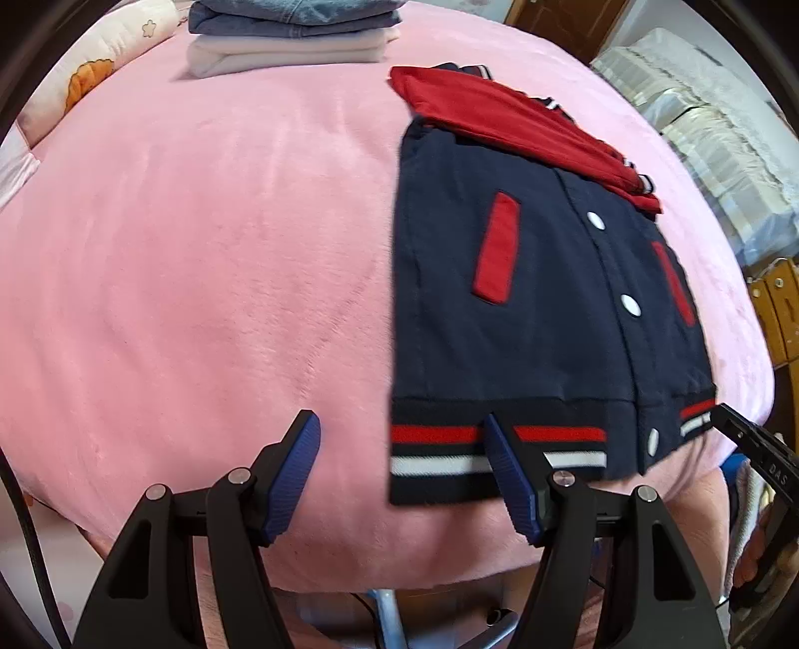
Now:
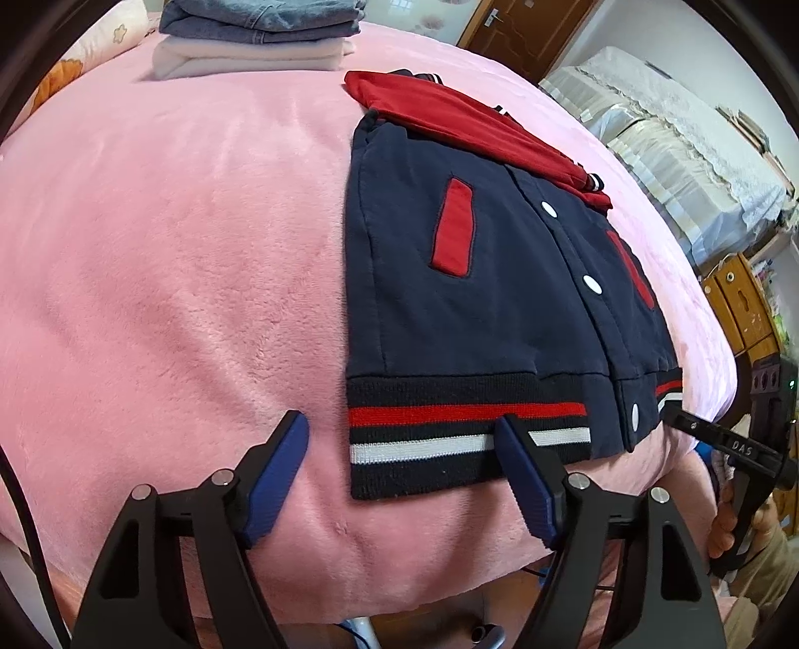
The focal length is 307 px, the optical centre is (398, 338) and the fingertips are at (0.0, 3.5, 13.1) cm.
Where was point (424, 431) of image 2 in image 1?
[456, 449]
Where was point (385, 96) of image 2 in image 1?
[432, 95]
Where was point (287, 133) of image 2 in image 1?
[334, 142]
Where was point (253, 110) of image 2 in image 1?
[298, 115]
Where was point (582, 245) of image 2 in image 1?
[625, 259]
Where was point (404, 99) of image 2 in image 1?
[451, 98]
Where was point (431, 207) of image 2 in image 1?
[476, 226]
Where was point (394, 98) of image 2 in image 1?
[441, 97]
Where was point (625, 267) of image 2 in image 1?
[667, 283]
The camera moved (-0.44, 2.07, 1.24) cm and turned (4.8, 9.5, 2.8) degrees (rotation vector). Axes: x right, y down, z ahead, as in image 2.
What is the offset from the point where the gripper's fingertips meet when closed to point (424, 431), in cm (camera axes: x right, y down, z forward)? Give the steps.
Match in image 1: (456, 449)
Lens distortion: too large to triangulate
Depth ≈ 9.9 cm
Right of the camera = (x - centre x) × depth / focal length = (424 - 398) × 9.9 / 307 = 0.8 cm
Down from the camera = (y - centre y) × depth / focal length = (431 - 338) × 9.9 / 307 = 3.0 cm
Offset = (right, down, depth) - fingertips = (0.8, 3.0, 9.9) - (0.0, 3.5, 13.1) = (0.8, -0.5, -3.2) cm
Between the fingers? maybe
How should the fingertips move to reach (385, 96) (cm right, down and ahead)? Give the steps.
Match in image 1: (432, 95)
Lens distortion: too large to triangulate
Depth ≈ 20.9 cm
Right of the camera ≈ -1.1 cm
Down from the camera ≈ -21.5 cm
Offset = (right, down, depth) - fingertips = (-1.1, -21.5, 20.9) - (0.0, 3.5, 13.1) = (-1.1, -25.0, 7.8) cm
Between the fingers? no
